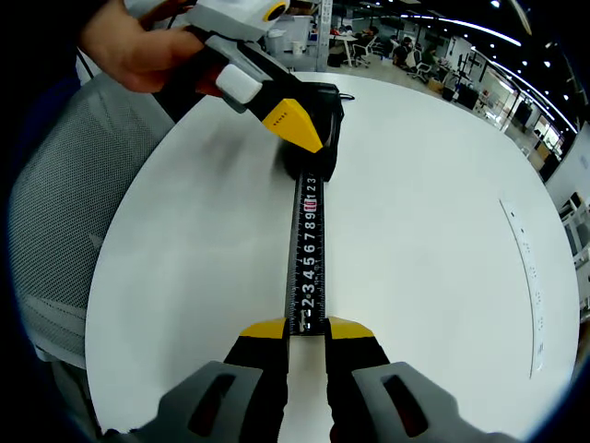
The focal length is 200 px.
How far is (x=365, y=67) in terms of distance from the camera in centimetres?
315.2

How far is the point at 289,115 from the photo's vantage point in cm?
12.6

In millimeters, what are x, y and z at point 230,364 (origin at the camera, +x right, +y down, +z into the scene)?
(-29, 55, 60)

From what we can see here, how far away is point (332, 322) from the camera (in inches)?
3.86

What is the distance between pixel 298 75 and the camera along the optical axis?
0.404 meters

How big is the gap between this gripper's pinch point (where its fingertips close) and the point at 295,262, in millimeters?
39

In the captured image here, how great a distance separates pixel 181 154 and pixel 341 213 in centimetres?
23.1

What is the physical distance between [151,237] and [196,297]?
88mm

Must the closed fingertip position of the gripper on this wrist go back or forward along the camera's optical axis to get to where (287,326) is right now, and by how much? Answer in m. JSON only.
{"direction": "back", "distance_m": 0.029}

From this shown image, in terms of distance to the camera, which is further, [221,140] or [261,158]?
[221,140]

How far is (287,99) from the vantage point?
0.122 metres

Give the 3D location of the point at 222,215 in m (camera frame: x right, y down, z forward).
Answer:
(-0.075, -0.010, 0.172)

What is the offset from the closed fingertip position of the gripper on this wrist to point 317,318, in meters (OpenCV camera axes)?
(0.005, -0.005, -0.016)

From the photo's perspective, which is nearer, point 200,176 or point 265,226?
point 265,226

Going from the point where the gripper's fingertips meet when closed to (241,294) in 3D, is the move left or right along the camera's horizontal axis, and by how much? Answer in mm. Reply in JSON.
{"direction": "left", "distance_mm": 51}

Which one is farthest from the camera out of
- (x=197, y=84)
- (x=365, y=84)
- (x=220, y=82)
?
(x=365, y=84)

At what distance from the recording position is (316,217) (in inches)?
5.98

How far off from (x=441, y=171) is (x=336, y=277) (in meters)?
0.216

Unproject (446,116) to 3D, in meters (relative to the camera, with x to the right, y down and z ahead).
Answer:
(0.365, -0.278, 0.339)

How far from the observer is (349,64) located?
306.7 cm

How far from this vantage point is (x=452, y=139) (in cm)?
27.4

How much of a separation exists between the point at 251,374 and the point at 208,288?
0.332 feet

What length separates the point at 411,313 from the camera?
0.128 metres

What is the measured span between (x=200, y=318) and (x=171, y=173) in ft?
0.608

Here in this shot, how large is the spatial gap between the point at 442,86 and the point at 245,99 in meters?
5.042

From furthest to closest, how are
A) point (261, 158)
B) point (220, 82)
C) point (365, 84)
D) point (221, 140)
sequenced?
1. point (365, 84)
2. point (221, 140)
3. point (261, 158)
4. point (220, 82)

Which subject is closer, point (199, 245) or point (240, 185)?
point (199, 245)
